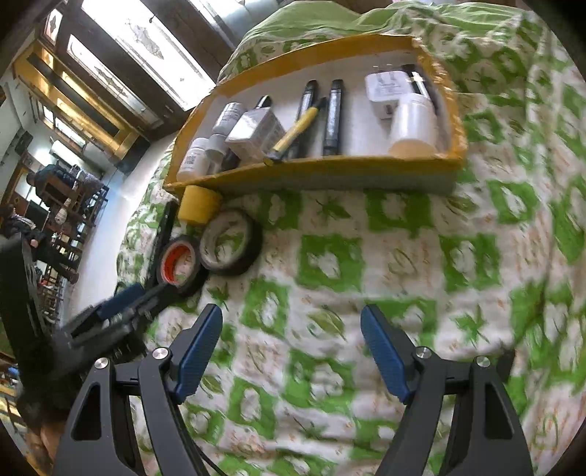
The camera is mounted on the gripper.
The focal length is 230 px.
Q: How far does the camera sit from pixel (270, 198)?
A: The camera is 189 millimeters from pixel (270, 198).
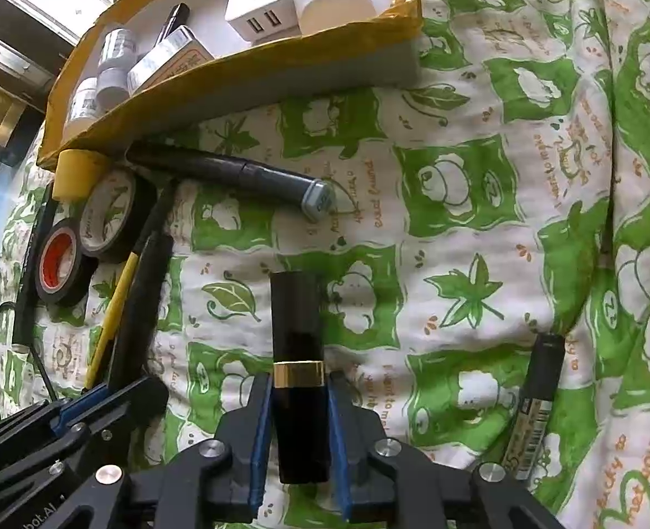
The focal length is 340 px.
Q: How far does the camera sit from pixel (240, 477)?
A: The camera is 65 millimeters from pixel (240, 477).
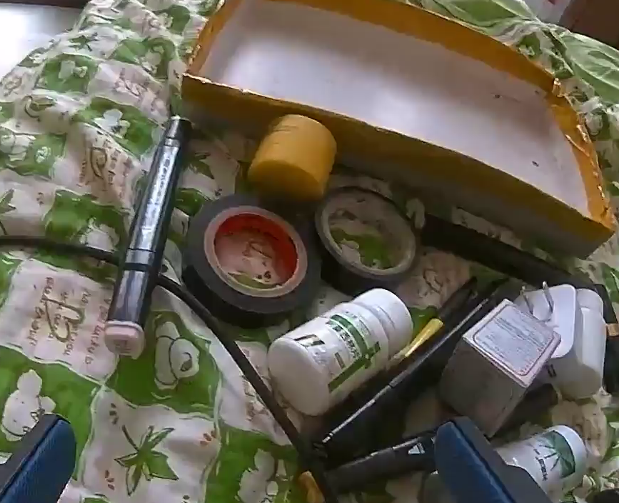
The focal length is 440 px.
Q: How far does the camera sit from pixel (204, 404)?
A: The camera is 147 millimeters from pixel (204, 404).
